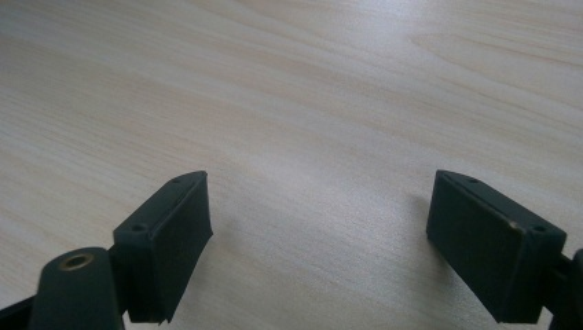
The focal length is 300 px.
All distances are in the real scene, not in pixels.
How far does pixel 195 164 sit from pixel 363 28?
0.10 metres

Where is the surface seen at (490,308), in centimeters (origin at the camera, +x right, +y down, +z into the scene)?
(4.5, 3.3, 6.7)

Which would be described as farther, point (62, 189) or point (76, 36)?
point (76, 36)

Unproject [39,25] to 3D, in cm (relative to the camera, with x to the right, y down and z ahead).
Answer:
(-13.9, -7.7, 16.5)

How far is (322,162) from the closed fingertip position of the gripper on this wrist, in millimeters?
10

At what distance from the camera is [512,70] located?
5.04 inches

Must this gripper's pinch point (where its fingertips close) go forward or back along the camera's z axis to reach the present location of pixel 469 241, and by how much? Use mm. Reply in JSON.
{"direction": "back", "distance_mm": 40}

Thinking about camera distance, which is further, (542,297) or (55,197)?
(55,197)

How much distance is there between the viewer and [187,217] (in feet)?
0.25

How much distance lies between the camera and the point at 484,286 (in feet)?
0.23

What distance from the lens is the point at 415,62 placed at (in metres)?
0.13

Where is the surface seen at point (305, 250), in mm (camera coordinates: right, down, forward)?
(5, 30, 106)

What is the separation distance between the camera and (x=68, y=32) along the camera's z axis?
0.528 feet

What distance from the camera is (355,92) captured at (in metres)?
0.13

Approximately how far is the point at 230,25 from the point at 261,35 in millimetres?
19

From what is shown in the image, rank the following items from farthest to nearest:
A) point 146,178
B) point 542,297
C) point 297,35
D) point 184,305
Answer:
point 297,35, point 146,178, point 184,305, point 542,297

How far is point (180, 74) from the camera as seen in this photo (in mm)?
142

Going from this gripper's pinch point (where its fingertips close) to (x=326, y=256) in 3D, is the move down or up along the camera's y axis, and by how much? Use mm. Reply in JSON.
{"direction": "down", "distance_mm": 25}

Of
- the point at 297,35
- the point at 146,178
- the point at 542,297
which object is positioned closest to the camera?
the point at 542,297

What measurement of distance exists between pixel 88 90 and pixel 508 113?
7.40 inches

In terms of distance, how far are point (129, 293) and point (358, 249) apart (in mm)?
71

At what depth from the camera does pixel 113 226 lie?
0.12 metres

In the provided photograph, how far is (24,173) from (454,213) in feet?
0.55

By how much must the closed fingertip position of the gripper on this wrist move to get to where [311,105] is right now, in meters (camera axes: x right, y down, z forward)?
(0.000, -0.032, 0.017)

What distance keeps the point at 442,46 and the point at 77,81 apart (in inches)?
6.90

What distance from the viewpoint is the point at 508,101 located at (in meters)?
0.12
